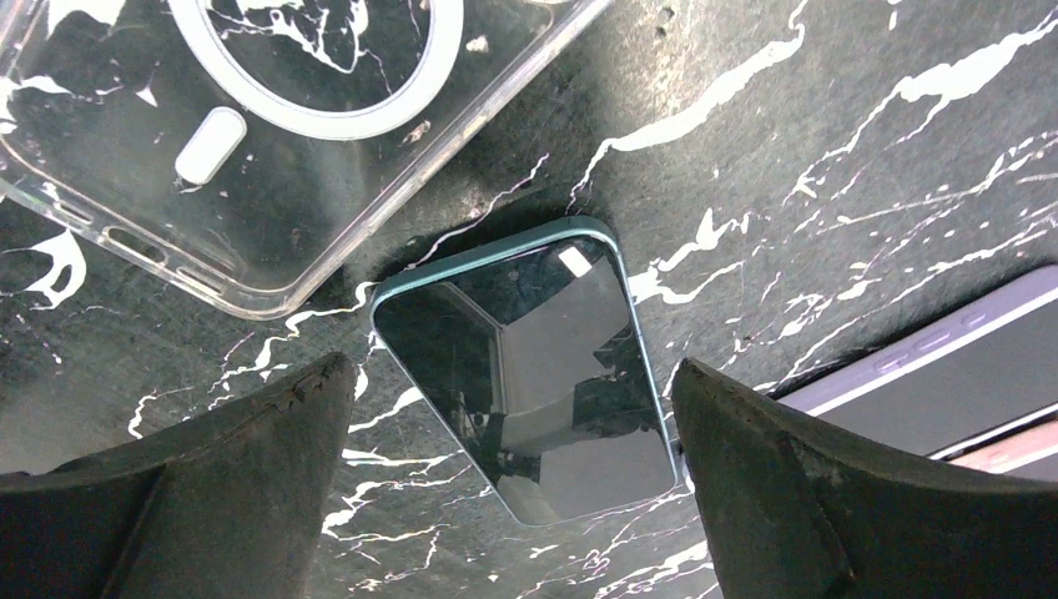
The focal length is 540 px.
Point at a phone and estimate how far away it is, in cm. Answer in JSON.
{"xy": [504, 323], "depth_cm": 15.5}
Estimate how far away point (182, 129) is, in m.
0.12
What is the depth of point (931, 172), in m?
0.15
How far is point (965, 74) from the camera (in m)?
0.13
